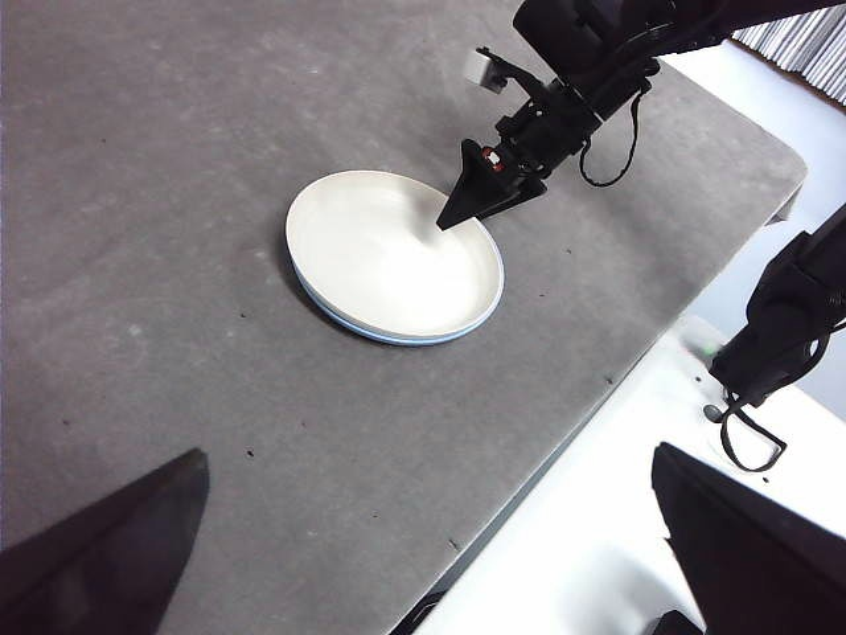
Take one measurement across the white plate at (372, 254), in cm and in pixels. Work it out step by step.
Physical span: about 20.3 cm
Edges: (294, 203), (490, 313)
Apparent span = sqrt((490 - 294)^2 + (313 - 203)^2) = 225 px
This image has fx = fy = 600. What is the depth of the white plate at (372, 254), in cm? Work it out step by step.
Depth = focal length * physical span / apparent span = 600 * 20.3 / 225 = 54.1 cm
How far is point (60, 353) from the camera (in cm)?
43.8
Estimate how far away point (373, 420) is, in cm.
47.0
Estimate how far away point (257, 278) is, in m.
0.524
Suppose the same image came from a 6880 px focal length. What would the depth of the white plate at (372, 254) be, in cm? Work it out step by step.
Depth = focal length * physical span / apparent span = 6880 * 20.3 / 225 = 620.7 cm
